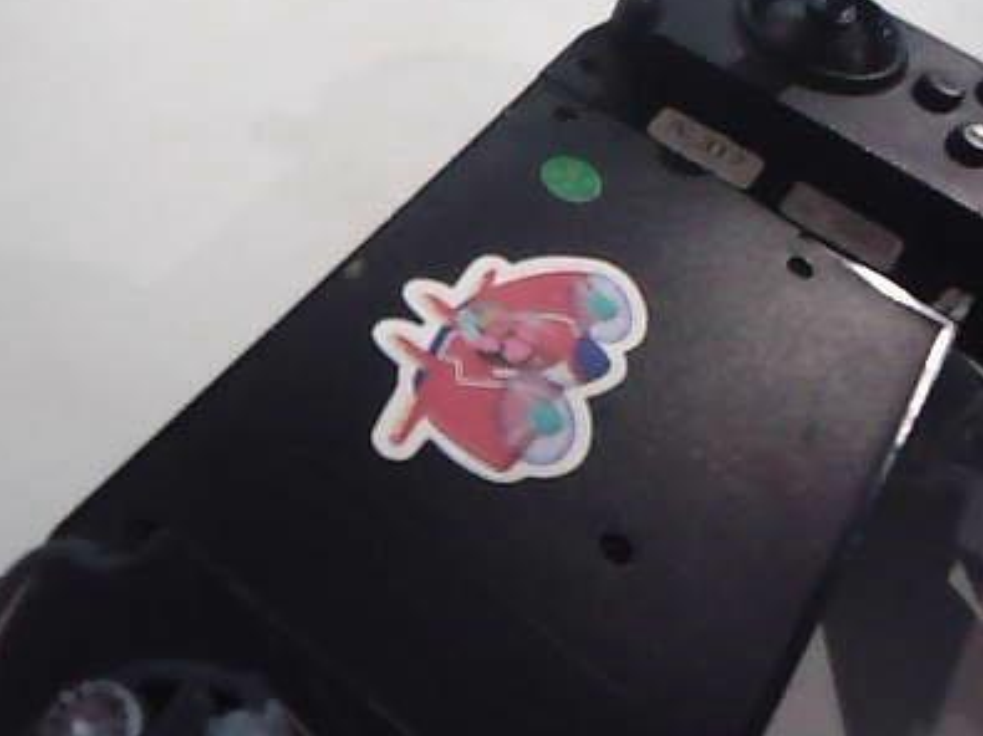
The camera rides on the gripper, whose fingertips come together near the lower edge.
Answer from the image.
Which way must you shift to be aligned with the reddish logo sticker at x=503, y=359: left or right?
Hmm, right.
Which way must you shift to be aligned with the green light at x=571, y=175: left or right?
Hmm, right.
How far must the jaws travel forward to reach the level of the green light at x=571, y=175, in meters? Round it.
0.11 m along the approach axis.
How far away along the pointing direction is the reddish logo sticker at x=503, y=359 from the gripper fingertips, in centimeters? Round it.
7 cm in the pointing direction.
